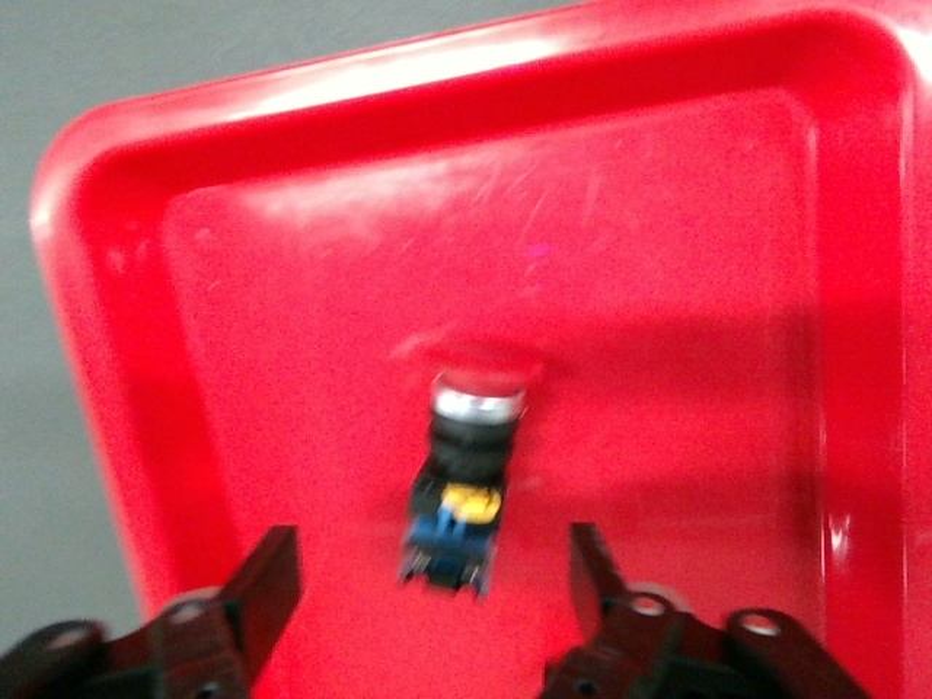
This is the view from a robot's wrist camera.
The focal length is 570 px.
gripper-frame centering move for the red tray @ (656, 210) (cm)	6.9 to the right, 10.7 up
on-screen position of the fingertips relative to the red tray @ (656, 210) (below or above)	below
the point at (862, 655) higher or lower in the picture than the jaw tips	lower
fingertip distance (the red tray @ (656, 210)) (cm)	12.9
